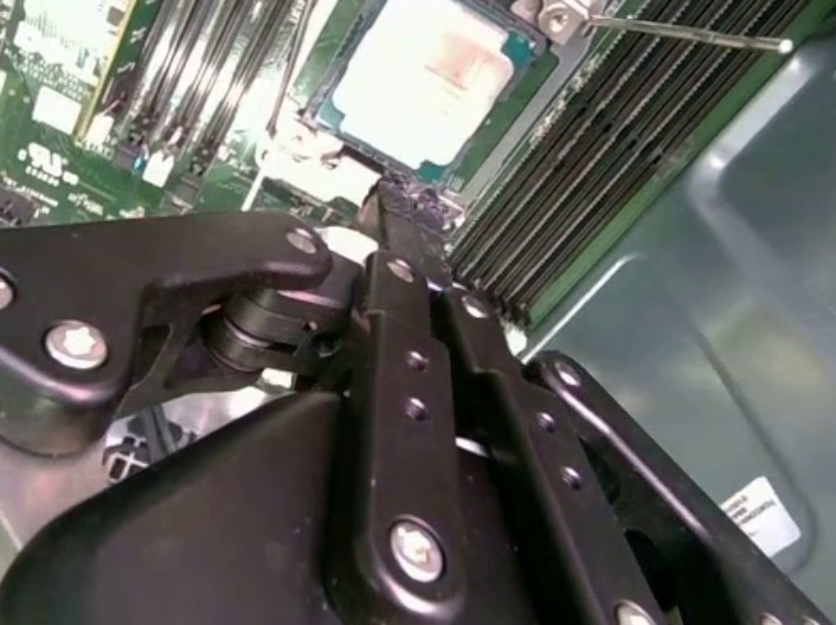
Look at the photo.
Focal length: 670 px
Which of the two, the cpu or the thin metal locking lever, is further from the camera?

the cpu

I'm wondering whether the cpu is less wide than 9.2 centimetres. Return a boolean.

true

